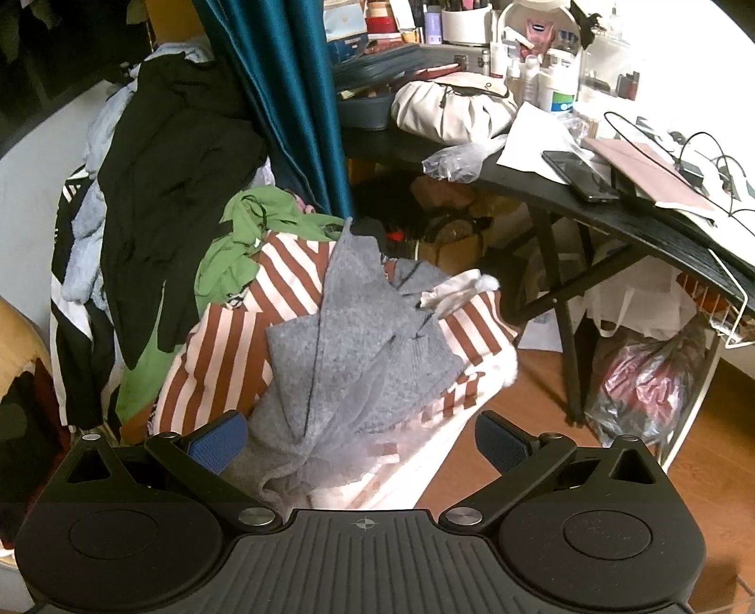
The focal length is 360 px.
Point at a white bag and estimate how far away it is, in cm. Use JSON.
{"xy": [457, 107], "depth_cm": 49.9}
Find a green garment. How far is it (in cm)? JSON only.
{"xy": [226, 269], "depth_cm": 45.1}
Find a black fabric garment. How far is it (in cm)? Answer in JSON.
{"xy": [187, 146], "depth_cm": 42.0}
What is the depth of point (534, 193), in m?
0.48
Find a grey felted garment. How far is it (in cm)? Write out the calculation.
Pixel: (355, 367)
Endpoints: (266, 334), (391, 426)
Apparent size = √((391 − 266)² + (426 − 334)²) = 155 px
Real size ≈ 18.7 cm
Depth = focal length × real size ÷ apparent size = 360 × 18.7 ÷ 155 = 43.4 cm
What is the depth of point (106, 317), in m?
0.50
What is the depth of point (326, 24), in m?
0.54
